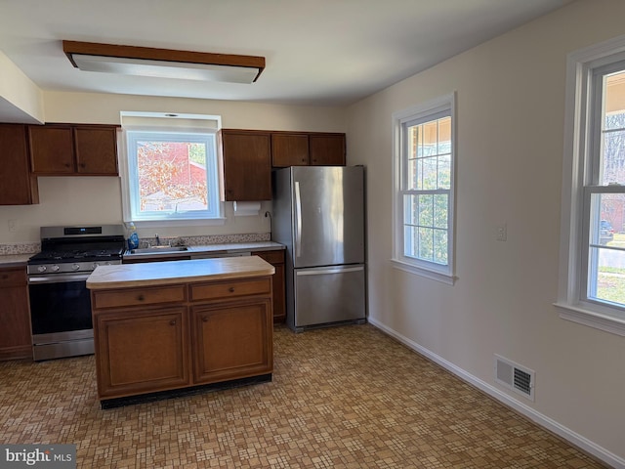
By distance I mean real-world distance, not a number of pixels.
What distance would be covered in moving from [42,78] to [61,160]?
2.46ft

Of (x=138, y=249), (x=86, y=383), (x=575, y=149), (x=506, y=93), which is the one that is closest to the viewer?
(x=575, y=149)

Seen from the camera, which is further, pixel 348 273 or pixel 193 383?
pixel 348 273

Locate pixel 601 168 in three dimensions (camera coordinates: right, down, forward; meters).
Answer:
(1.51, -0.35, 2.20)

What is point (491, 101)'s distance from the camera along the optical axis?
2.79 m

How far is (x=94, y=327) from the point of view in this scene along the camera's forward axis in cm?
269

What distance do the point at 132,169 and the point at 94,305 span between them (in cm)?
218

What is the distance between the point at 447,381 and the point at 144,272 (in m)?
2.35

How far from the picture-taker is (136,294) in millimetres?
2729

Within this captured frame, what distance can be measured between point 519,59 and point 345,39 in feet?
3.54

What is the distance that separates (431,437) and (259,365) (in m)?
1.27

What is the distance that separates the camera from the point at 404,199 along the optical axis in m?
3.89

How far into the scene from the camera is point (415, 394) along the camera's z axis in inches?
116

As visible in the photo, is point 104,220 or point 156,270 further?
point 104,220

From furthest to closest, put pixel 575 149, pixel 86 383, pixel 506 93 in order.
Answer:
pixel 86 383, pixel 506 93, pixel 575 149

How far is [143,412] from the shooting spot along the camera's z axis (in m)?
2.74

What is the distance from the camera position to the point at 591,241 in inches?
89.0

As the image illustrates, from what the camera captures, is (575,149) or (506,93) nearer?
(575,149)

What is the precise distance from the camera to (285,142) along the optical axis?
468 cm

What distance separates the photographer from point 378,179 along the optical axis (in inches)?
167

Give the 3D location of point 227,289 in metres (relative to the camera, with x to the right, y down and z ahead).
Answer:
(-0.60, 0.38, 2.93)

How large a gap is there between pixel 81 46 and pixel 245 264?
180 cm

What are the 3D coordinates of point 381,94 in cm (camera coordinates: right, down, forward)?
(67, -137, 411)
